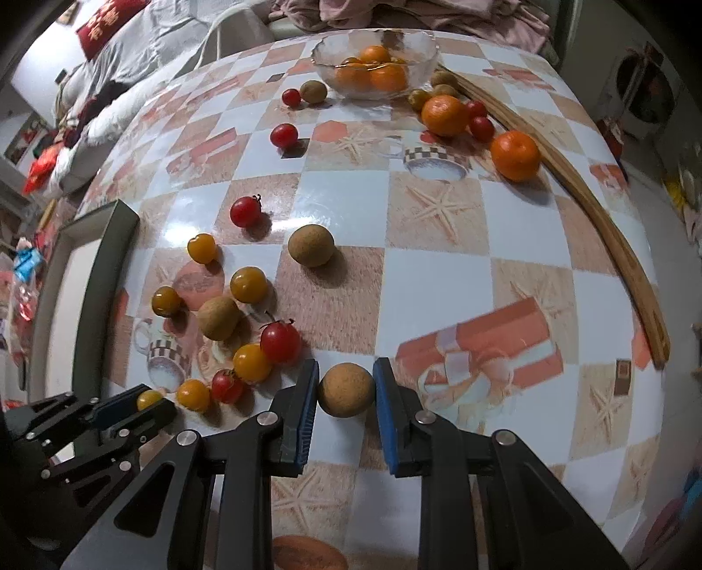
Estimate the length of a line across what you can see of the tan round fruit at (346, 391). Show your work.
Real size ≈ 2.3 cm
Endpoints: (346, 362), (346, 417)
Size in the image = 417 − 362 = 55 px
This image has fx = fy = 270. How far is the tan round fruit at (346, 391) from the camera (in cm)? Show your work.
Depth = focal length × real size / size in the image = 270 × 2.3 / 55 = 11.3 cm
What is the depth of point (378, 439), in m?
0.129
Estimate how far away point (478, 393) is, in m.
0.126
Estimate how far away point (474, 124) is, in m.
0.163
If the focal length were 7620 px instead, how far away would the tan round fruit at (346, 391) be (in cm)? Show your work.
Depth = focal length × real size / size in the image = 7620 × 2.3 / 55 = 318.7 cm
